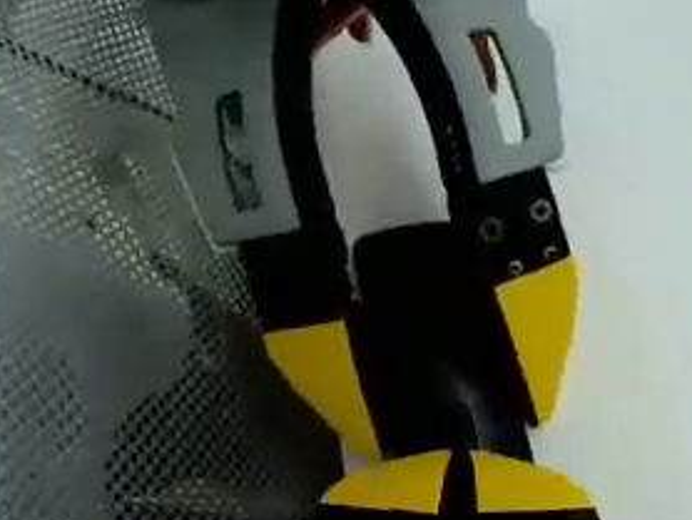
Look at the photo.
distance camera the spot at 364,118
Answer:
20.5 centimetres.
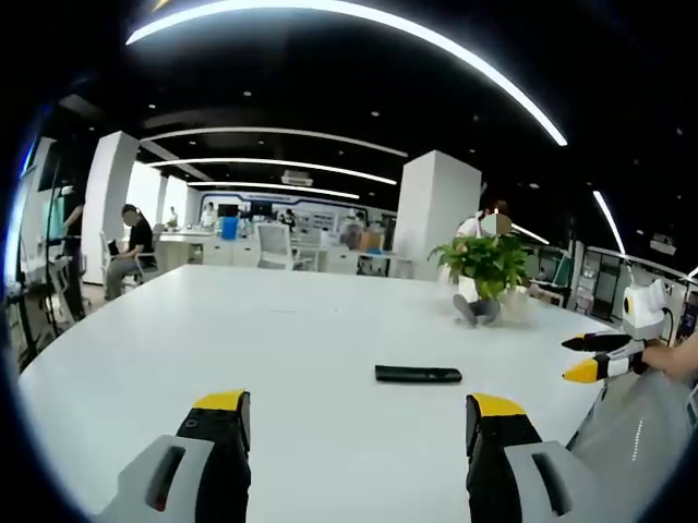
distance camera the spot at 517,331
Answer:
61.9 centimetres.
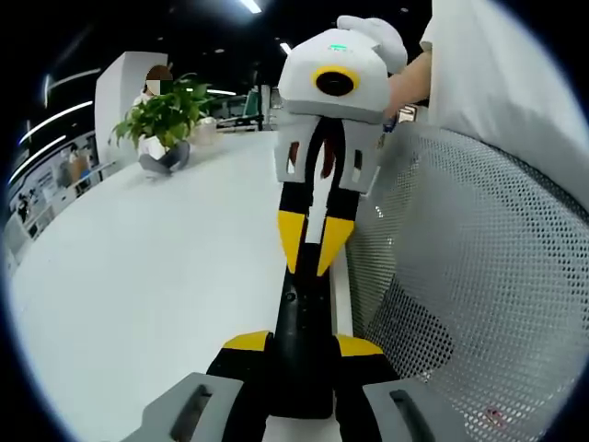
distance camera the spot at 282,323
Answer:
11.3 centimetres.
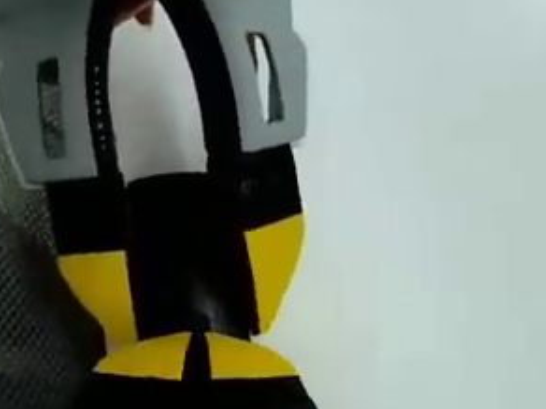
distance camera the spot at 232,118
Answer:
10.2 centimetres.
